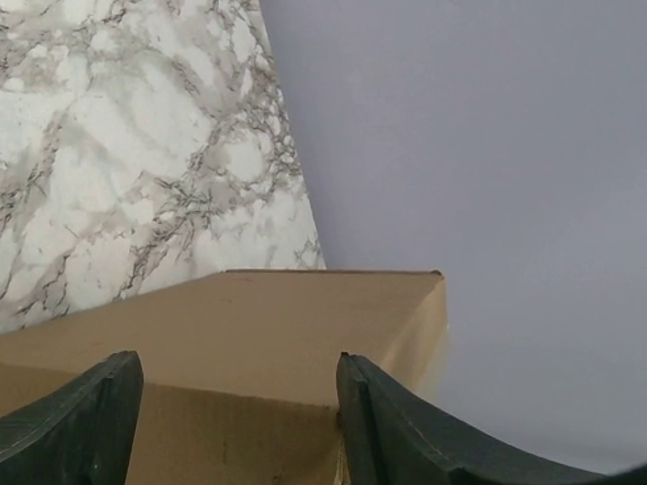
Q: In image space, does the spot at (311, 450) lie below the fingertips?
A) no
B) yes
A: B
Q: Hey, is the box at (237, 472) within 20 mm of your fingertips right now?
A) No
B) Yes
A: A
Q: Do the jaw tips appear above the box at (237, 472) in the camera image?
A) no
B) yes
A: B
